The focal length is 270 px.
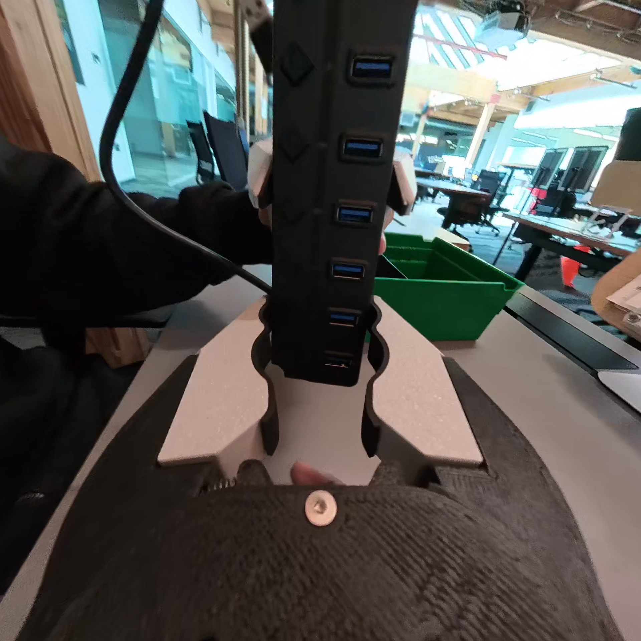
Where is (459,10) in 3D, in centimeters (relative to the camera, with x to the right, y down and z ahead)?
(203.5, -455.2, 394.5)

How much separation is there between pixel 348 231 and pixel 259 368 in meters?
0.06

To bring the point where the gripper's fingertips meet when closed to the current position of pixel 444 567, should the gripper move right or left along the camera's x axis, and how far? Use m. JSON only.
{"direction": "right", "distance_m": 0.020}

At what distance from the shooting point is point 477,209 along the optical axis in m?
3.41

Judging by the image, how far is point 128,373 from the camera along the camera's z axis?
35.5 centimetres

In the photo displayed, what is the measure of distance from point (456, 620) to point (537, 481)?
34 mm

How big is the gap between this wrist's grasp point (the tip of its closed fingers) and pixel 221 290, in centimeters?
32.7

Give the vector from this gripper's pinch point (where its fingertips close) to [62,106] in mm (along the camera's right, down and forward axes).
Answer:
(-554, -446, 425)

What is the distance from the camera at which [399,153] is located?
0.14 m

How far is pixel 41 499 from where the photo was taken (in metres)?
0.21

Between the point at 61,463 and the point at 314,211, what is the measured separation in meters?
0.31

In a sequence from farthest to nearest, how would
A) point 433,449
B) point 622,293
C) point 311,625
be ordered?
point 622,293 → point 433,449 → point 311,625

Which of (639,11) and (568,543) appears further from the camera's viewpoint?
(639,11)

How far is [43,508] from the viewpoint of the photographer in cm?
20.8

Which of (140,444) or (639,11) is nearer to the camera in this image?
(140,444)

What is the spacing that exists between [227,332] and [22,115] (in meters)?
0.79

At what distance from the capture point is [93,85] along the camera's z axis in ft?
11.70

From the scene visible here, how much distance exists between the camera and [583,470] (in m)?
0.25

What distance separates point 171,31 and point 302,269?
6702mm

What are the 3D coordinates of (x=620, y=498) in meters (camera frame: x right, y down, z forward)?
(0.258, 0.154, 0.231)

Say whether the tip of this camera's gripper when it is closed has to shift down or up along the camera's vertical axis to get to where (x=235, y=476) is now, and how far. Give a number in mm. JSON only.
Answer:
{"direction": "down", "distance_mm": 54}

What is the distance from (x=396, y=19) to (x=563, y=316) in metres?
0.66

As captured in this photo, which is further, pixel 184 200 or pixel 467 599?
pixel 184 200

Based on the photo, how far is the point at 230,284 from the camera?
1.509 feet

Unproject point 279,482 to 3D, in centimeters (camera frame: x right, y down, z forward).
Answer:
(-3.1, 12.3, 20.5)

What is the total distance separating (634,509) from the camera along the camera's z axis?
225 mm

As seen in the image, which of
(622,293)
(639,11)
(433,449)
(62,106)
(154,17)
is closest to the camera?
(433,449)
